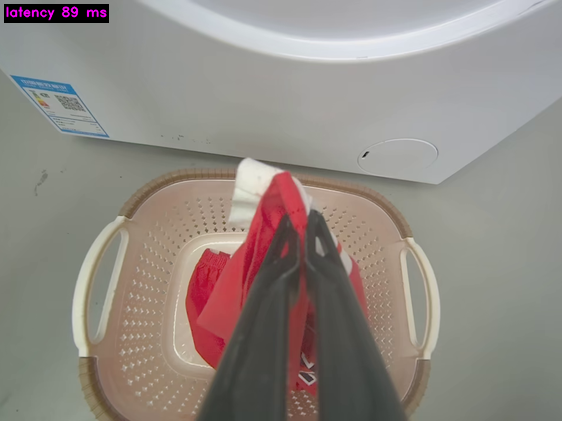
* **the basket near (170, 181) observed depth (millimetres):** 301
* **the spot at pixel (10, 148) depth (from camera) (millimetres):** 465
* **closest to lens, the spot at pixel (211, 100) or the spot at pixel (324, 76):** spot at pixel (324, 76)
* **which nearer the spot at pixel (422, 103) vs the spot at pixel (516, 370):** spot at pixel (422, 103)
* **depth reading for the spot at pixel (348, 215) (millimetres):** 350
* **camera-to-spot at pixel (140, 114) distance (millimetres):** 382
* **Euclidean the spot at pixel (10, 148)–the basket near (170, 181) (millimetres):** 356
